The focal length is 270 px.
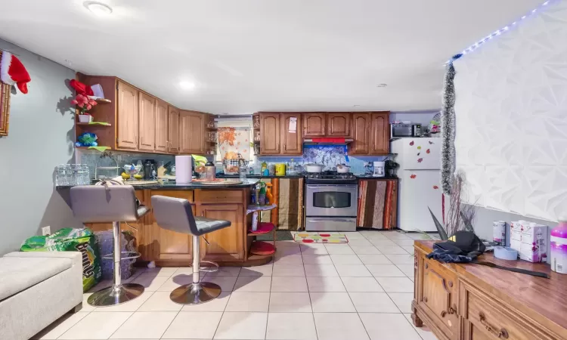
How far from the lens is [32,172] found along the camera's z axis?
236 centimetres

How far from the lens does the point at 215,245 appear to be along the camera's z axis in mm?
2832

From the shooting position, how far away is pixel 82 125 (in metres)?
2.95

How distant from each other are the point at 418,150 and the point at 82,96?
459 cm

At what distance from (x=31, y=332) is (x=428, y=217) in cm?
474

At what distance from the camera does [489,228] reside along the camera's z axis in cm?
190

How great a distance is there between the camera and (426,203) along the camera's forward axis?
4324mm

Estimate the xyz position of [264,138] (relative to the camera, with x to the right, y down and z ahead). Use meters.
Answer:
(-0.36, -0.58, 4.93)

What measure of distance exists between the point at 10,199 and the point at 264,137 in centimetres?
344

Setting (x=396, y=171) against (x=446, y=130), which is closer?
(x=446, y=130)

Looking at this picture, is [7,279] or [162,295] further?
[162,295]

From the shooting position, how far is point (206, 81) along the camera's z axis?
322 cm

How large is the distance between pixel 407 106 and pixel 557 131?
3.21 meters

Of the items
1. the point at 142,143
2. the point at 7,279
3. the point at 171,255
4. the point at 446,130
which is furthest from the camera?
the point at 142,143

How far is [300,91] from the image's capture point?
3.57m

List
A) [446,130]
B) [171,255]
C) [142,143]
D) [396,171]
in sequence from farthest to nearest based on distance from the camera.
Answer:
1. [396,171]
2. [142,143]
3. [171,255]
4. [446,130]

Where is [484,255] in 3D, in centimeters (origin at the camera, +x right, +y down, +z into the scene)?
(121, 52, 160)

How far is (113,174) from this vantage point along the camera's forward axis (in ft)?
11.4

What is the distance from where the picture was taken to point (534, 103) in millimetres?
1564

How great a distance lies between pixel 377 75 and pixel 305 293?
7.91ft

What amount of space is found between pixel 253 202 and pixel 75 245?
1.66 m

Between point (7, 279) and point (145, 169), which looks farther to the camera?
point (145, 169)

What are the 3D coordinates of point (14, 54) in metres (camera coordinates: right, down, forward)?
(-2.22, -0.95, 2.19)
